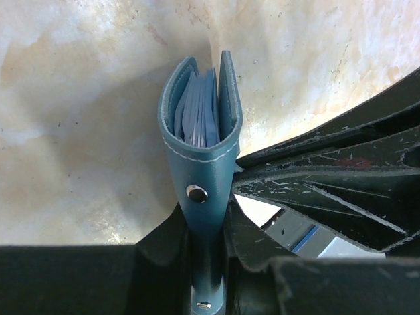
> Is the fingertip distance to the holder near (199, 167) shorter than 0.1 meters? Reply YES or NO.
YES
